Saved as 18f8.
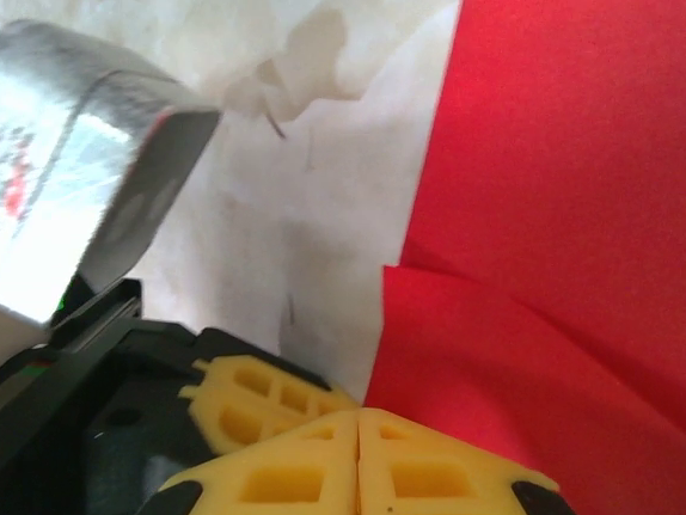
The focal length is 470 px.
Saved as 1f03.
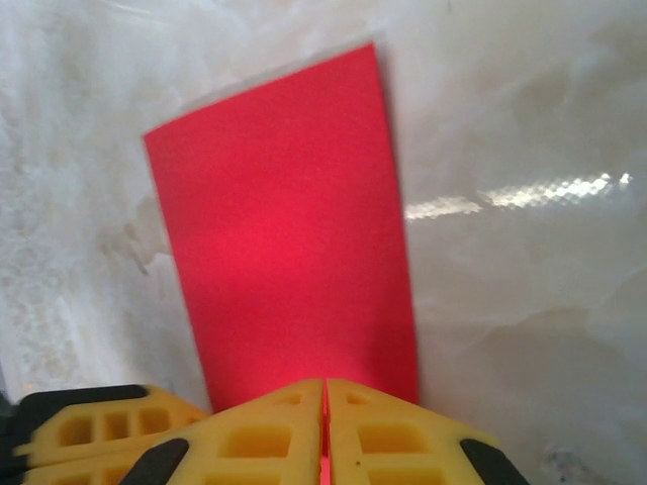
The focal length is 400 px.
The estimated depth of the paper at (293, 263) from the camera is 11 cm.
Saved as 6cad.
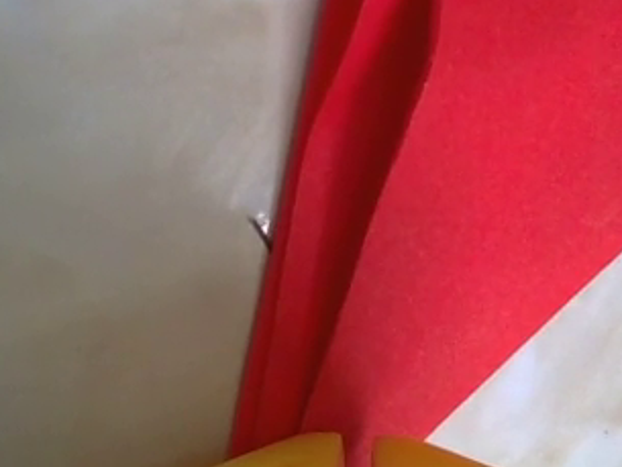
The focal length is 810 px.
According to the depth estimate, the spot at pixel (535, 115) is 9 cm from the camera.
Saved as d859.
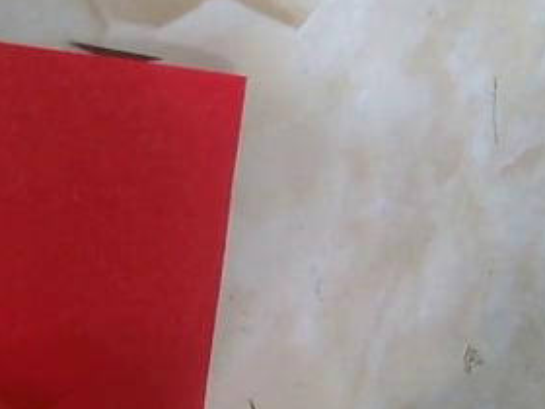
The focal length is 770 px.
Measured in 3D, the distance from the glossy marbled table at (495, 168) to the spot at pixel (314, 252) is 6 cm.
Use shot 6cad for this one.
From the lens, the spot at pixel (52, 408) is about 7 cm away.
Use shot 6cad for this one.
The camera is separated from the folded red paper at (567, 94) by 9 cm.
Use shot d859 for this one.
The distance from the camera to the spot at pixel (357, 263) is 14 cm.
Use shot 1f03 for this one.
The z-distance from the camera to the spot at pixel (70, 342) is 27 cm.
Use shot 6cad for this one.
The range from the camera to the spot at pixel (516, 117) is 9 cm.
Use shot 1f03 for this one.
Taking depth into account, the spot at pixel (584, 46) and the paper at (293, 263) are 8 cm apart.
